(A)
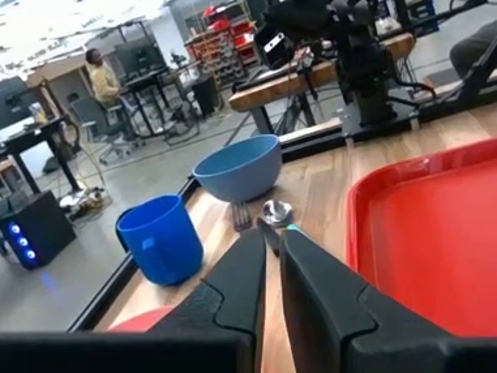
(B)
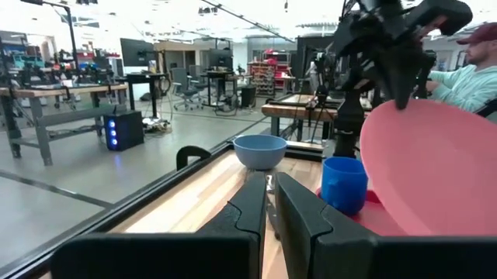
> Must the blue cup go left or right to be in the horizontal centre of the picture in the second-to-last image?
Right
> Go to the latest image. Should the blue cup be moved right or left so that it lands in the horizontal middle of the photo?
Left
